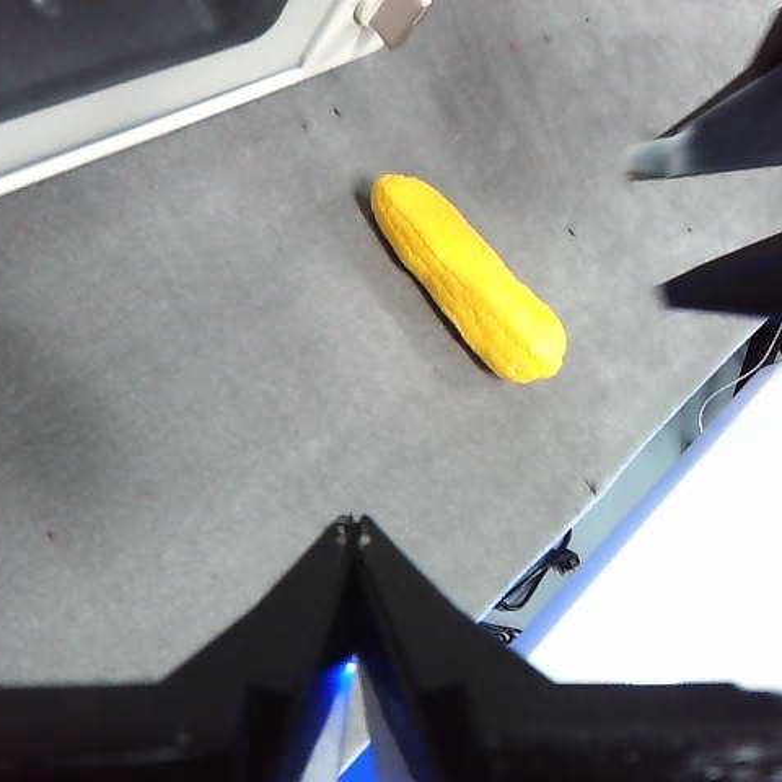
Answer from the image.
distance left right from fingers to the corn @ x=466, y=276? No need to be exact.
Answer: Right: 6 cm
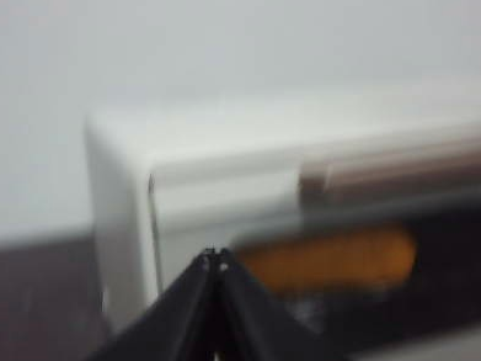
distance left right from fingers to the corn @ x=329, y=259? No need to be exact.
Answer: Right: 6 cm
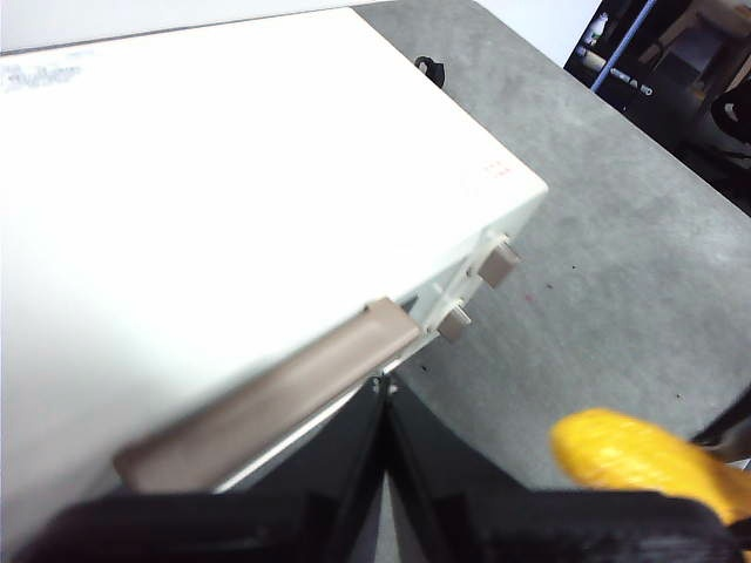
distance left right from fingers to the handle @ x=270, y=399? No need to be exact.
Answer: Left: 5 cm
